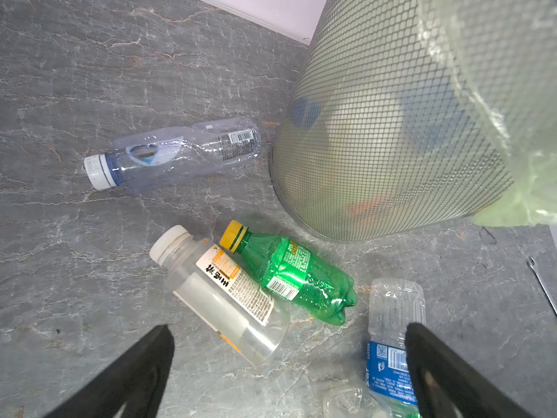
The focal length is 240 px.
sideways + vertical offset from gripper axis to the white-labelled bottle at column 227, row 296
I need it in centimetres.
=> left: 5.0, down: 8.0
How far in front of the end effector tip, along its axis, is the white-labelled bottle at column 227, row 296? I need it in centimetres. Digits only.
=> 9.9
